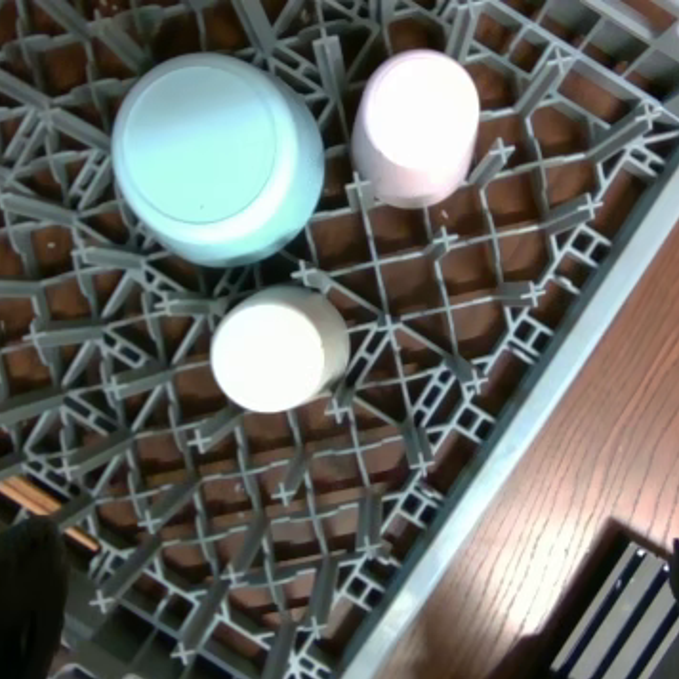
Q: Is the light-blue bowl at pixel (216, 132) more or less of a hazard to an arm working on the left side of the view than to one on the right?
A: More.
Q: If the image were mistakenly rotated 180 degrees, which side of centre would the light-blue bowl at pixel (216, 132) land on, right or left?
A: Right.
